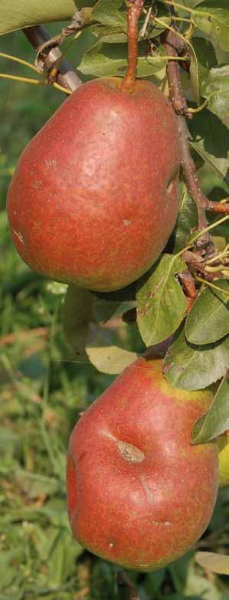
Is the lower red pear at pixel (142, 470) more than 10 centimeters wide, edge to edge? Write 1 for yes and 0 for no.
0
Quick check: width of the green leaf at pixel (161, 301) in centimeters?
2
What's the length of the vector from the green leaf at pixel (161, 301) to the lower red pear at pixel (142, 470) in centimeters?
8
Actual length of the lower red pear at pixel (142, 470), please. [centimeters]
9
